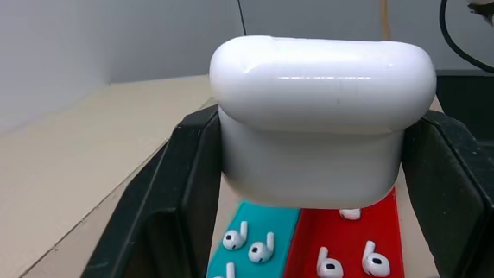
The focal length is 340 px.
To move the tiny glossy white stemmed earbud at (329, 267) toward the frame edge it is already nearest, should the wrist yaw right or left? Left
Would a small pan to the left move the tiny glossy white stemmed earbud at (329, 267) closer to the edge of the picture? Yes
